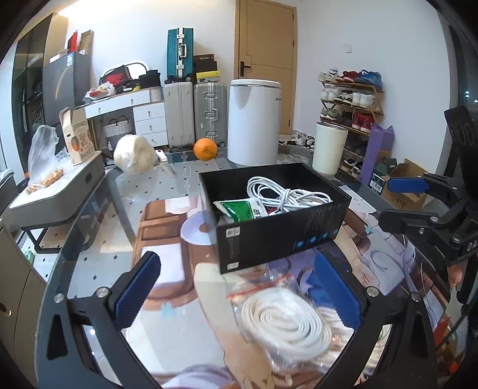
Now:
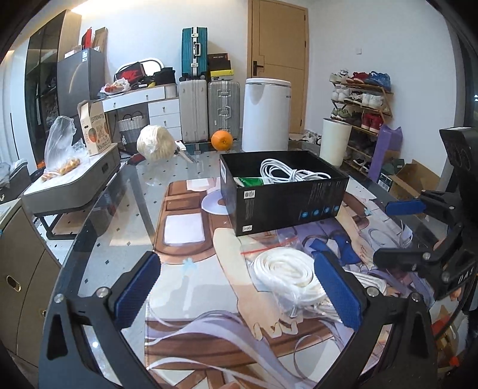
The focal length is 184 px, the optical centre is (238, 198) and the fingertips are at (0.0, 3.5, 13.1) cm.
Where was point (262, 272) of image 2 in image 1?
[250, 322]
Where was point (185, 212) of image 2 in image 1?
[163, 243]
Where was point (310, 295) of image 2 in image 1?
[307, 353]
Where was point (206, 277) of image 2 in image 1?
[187, 326]
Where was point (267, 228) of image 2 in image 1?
[257, 262]
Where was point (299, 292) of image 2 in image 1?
[293, 350]
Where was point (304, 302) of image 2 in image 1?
[300, 360]
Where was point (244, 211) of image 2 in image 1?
[227, 249]
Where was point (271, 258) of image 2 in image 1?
[261, 304]
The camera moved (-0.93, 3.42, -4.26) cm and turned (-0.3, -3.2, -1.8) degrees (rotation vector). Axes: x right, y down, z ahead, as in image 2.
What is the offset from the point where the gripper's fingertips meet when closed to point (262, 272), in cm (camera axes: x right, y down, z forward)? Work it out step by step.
In image 1: (250, 322)
Lens distortion: too large to triangulate
Estimated depth ~ 17.3 cm
Right of the camera ~ 2.4 cm
Down from the camera ~ 7.3 cm
From the fingertips = (right, down, depth) - fingertips = (2.4, 7.3, 17.3) - (0.0, 3.5, 13.1) = (2.4, 3.8, 4.2) cm
Would the fingertips close on that exact spot? no
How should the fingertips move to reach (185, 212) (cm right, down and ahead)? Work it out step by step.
In image 1: (163, 243)
Lens distortion: too large to triangulate
Estimated depth ~ 28.3 cm
Right of the camera ~ -8.3 cm
Down from the camera ~ 2.2 cm
From the fingertips = (right, down, depth) - fingertips = (-8.3, 2.2, 28.3) - (0.0, 3.5, 13.1) = (-8.3, -1.3, 15.2) cm
Would the fingertips close on that exact spot? no
